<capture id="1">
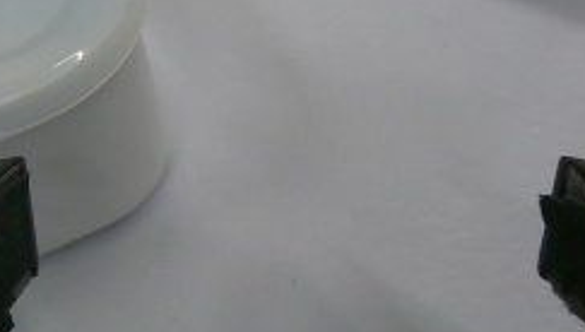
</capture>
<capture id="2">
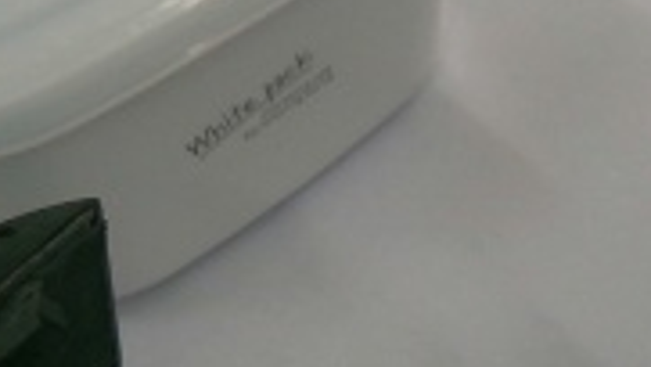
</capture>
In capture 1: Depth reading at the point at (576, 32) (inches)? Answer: The point at (576, 32) is at a depth of 7.4 inches.
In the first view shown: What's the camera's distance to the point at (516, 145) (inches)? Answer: The estimated depth of the point at (516, 145) from the camera is 6.4 inches.
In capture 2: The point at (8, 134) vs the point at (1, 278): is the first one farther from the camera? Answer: yes
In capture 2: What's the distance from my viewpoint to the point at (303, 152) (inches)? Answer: The distance between the lens and the point at (303, 152) is 6.2 inches.
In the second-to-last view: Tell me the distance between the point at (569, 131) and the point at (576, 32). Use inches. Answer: The segment joining the point at (569, 131) and the point at (576, 32) has a length of 1.7 inches.
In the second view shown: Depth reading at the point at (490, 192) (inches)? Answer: The distance from the camera to the point at (490, 192) is 6.3 inches.
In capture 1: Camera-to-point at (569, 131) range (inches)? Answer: From the look of it, the point at (569, 131) is 6.5 inches from the camera.
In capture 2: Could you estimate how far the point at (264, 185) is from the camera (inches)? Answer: From the lens, the point at (264, 185) is about 6.2 inches away.
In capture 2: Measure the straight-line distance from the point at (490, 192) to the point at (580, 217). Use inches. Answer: The distance from the point at (490, 192) to the point at (580, 217) is 0.7 inches.
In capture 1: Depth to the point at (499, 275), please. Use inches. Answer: The distance from the camera to the point at (499, 275) is 5.6 inches.
